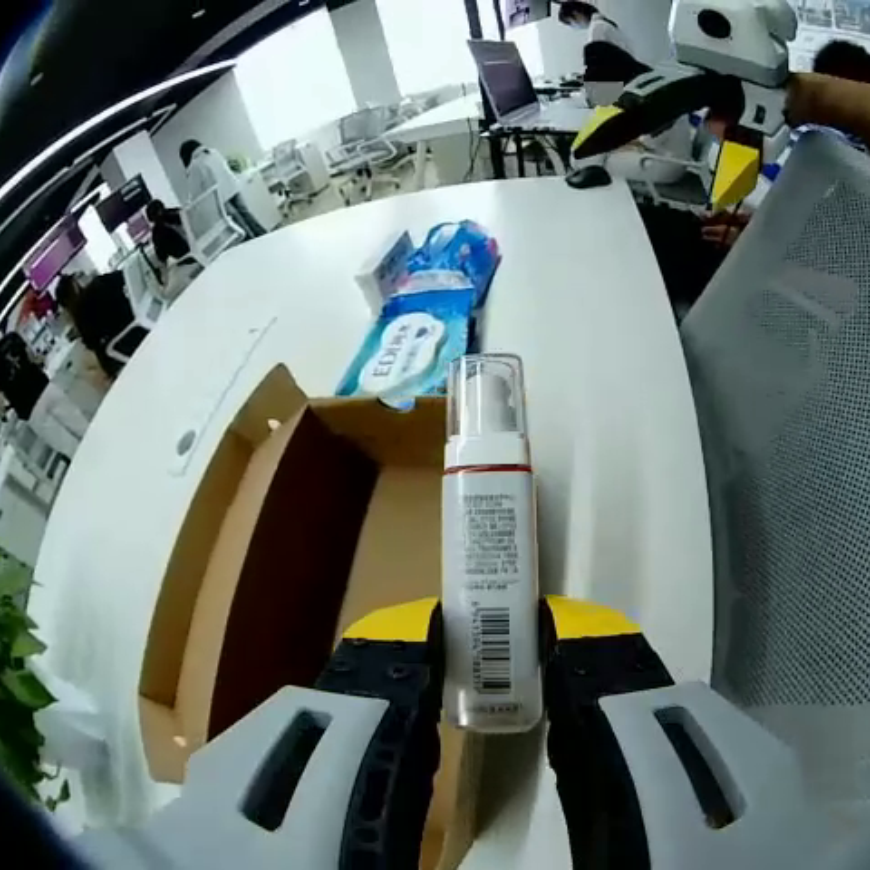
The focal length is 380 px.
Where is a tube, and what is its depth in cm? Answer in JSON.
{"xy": [490, 497], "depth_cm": 10.8}
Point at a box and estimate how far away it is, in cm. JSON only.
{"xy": [309, 533], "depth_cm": 24.6}
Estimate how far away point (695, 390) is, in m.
0.343
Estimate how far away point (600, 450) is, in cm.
29.7
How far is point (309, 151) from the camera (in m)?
3.287
